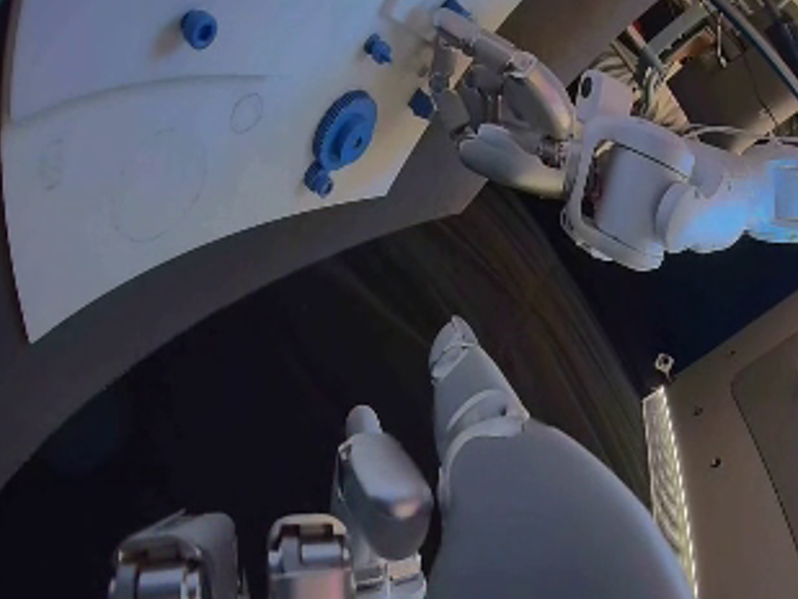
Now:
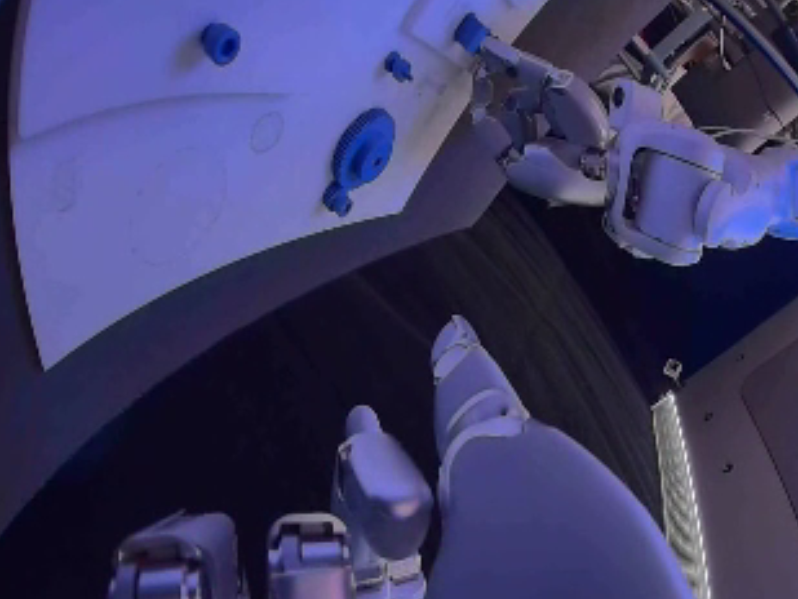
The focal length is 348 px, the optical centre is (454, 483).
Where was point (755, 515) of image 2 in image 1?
[742, 509]
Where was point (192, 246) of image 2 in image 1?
[174, 224]
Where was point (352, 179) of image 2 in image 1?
[333, 160]
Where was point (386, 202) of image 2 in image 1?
[369, 185]
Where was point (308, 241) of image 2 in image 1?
[291, 221]
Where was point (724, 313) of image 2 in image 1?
[716, 309]
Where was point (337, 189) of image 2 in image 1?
[318, 170]
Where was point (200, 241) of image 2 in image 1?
[181, 219]
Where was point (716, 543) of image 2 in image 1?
[704, 537]
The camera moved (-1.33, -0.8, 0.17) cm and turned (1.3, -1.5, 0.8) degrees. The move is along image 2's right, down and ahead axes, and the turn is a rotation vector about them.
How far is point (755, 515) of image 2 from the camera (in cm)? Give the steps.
In image 1: (742, 509)
Lens distortion: too large to triangulate
Depth by eye ≈ 129.3 cm
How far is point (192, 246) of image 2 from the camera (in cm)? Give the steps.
In image 1: (174, 224)
Lens distortion: too large to triangulate
Depth by eye ≈ 16.1 cm
